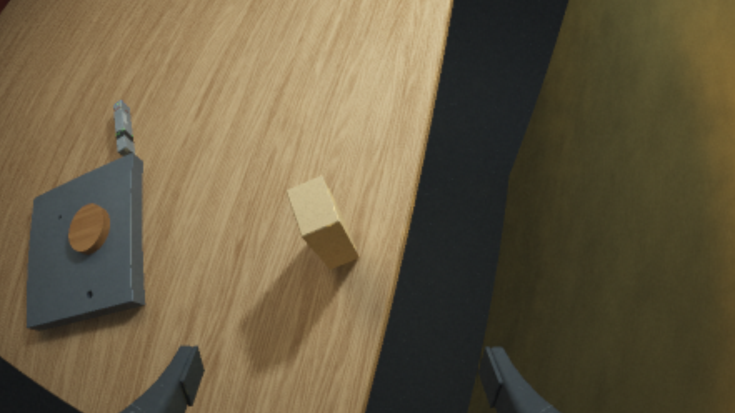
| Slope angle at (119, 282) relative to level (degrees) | 0 |
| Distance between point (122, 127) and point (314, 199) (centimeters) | 28.8 |
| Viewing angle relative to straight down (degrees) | 24 |
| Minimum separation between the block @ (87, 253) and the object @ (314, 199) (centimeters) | 17.5 |
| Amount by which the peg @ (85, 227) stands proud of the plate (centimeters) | 1.1 |
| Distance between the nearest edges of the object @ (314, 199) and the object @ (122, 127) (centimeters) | 23.5 |
